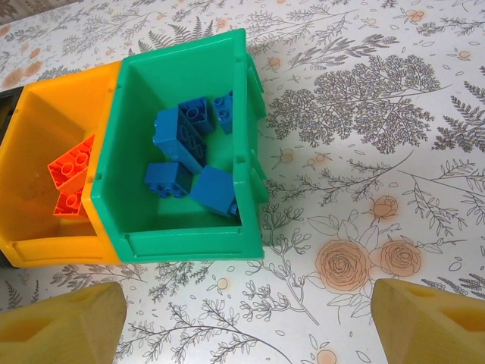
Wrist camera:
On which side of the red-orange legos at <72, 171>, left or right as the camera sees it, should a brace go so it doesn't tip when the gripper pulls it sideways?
Right.

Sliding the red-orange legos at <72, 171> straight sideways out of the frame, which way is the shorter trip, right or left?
Left.

